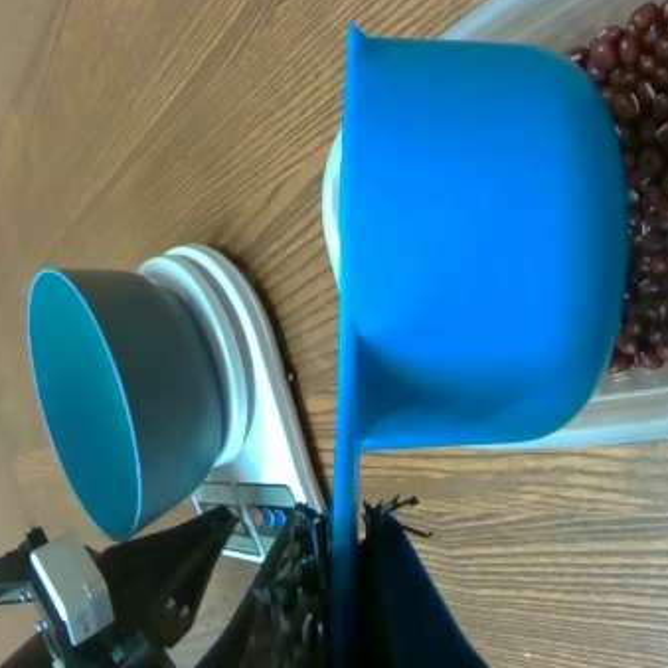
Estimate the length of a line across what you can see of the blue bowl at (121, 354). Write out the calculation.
Real size ≈ 13.9 cm
Edge pixels: (96, 270), (161, 515)
Size in pixels = √((161 − 96)² + (515 − 270)²) = 253 px
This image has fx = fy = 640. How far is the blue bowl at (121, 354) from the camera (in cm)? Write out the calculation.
Distance = focal length × real size ÷ size in pixels = 640 × 13.9 ÷ 253 = 35.2 cm
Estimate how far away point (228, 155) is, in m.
0.395
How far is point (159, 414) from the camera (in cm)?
32.9
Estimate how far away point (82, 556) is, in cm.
33.1
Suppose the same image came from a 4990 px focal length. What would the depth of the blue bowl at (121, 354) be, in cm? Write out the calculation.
Distance = focal length × real size ÷ size in pixels = 4990 × 13.9 ÷ 253 = 274.2 cm
